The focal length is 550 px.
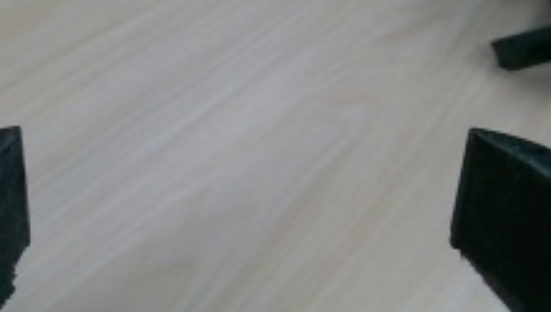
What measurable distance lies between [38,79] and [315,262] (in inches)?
6.70

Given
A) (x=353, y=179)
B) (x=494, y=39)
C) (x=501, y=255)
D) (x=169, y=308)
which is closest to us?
(x=501, y=255)

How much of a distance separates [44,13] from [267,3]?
136 mm

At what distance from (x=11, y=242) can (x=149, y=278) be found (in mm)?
161

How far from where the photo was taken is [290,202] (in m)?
0.27

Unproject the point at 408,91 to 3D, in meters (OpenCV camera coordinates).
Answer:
(0.075, -0.038, 0.328)

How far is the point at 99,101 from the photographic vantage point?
277 millimetres

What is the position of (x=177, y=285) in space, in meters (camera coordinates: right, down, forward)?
(-0.044, 0.057, 0.240)

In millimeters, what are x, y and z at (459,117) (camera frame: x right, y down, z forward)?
(102, -23, 327)

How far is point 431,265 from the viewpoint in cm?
27.5

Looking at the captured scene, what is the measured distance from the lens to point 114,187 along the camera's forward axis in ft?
0.84

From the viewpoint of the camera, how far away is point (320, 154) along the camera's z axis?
292 mm

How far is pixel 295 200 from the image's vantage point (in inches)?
10.83

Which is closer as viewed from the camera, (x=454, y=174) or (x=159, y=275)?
(x=159, y=275)

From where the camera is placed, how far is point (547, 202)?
0.276ft

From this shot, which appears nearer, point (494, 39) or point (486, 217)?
point (486, 217)

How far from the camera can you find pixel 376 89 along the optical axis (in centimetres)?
32.4

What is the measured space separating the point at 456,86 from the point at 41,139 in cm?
23.8

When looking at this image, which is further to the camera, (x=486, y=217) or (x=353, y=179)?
(x=353, y=179)

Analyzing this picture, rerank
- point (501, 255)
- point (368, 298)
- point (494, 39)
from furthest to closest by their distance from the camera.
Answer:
point (494, 39) → point (368, 298) → point (501, 255)

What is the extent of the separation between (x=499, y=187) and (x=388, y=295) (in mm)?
180

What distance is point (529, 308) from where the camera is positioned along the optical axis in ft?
0.29

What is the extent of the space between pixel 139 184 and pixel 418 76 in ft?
0.58
